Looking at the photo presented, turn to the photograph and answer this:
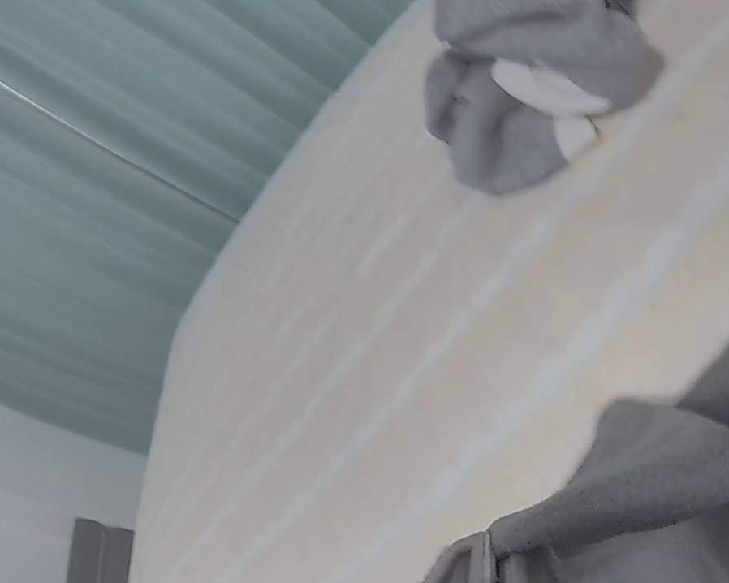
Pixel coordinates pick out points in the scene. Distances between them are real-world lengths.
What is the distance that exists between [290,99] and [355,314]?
1.220 meters

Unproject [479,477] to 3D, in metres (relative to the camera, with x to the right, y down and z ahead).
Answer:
(0.055, 0.095, 0.197)

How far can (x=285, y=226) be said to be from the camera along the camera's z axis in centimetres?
78.6

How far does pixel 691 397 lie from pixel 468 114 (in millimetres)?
257

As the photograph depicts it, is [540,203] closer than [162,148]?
Yes

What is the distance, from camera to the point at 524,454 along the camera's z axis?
0.592 ft

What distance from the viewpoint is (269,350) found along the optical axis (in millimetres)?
551

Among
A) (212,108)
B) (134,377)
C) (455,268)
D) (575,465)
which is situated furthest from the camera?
(134,377)

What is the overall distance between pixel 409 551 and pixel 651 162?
0.258 metres

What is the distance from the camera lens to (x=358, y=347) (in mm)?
359

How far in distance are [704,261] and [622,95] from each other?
12.3 centimetres

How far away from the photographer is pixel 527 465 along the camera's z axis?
176mm

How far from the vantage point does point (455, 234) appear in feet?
1.015

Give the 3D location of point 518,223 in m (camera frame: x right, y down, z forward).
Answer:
(0.097, -0.045, 0.256)

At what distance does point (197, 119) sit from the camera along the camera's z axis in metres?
1.402

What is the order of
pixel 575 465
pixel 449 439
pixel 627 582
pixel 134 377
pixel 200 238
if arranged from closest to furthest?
pixel 627 582
pixel 575 465
pixel 449 439
pixel 200 238
pixel 134 377

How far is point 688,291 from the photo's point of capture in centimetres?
14.3

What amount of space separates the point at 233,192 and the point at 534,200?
57.76 inches

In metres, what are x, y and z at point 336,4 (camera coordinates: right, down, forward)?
(-0.133, -0.900, 1.224)

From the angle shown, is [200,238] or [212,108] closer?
[212,108]

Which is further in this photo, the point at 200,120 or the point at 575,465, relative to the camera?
the point at 200,120

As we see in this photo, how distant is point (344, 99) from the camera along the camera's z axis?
0.952 meters

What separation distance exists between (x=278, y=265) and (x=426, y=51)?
40.9 cm
